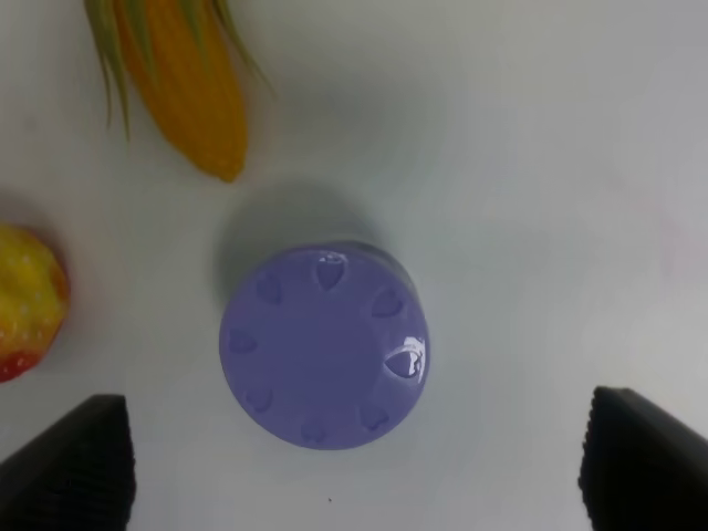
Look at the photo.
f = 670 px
**Question:** How far is point (299, 175) from me, looking through this camera (cm)? Reply in plain English.
**Answer:** 29 cm, roughly.

**Question:** So how far away from us is point (271, 215) in this picture (cm)? Reply in plain English.
**Answer:** It's roughly 29 cm from the lens.

**Question:** How far back from the lens is point (431, 195) (cm)? Reply in plain English.
**Answer:** Roughly 28 cm from the viewpoint.

**Question:** Camera distance of point (451, 117) (cm)? Reply in plain English.
**Answer:** 28 cm or so.

**Question:** How much distance separates the camera from point (627, 340) (cm)? Reply in plain English.
**Answer:** About 28 cm.

**Question:** how far between point (521, 419) and point (271, 215)
Use cm. Reply in plain English.
**Answer:** About 14 cm, straight-line.

**Question:** How far is point (521, 419) from me, looking through this camera (cm)? Reply in plain English.
**Answer:** 29 cm from the camera.

**Question:** How far does point (451, 117) sit from point (299, 175) (cm)? Reply in plain English.
**Answer:** Somewhere around 7 cm.

